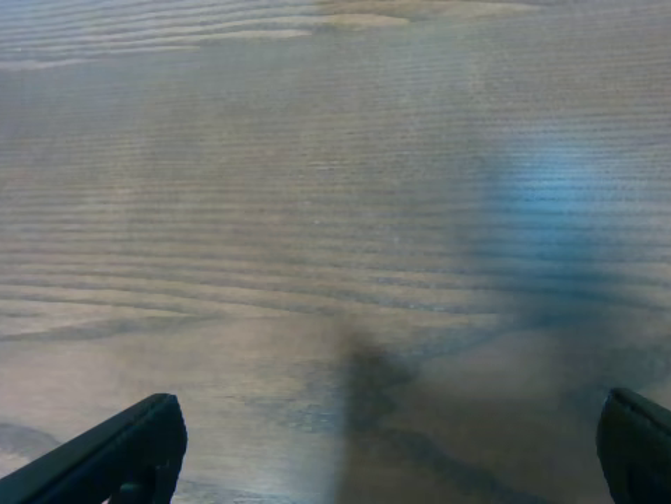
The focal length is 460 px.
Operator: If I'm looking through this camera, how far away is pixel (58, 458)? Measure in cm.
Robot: 7.2 centimeters.
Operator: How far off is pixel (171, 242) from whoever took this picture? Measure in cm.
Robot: Its depth is about 23.6 centimeters.
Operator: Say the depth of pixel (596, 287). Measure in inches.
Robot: 6.6 inches.
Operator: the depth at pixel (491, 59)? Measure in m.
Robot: 0.234 meters or so.
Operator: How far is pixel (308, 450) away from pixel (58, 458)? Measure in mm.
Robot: Looks like 115 millimeters.
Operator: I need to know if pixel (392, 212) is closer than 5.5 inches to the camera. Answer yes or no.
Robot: no
